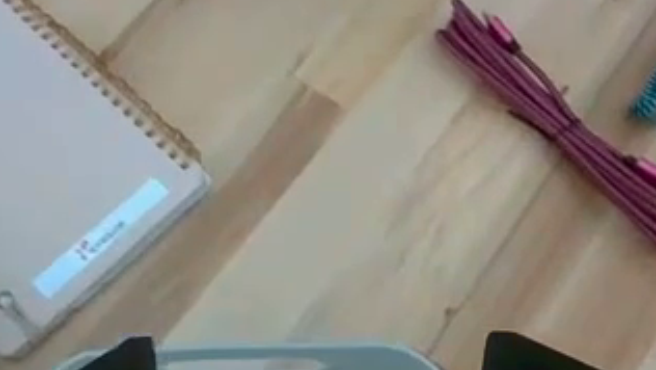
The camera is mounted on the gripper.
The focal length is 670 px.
**If I'm looking through this camera, how far away is point (567, 115)?**
35.5 cm

**Distance between point (391, 46) and point (567, 115) please**
9.9 cm

**What distance is point (378, 5) from the camera at?**
39.5 cm

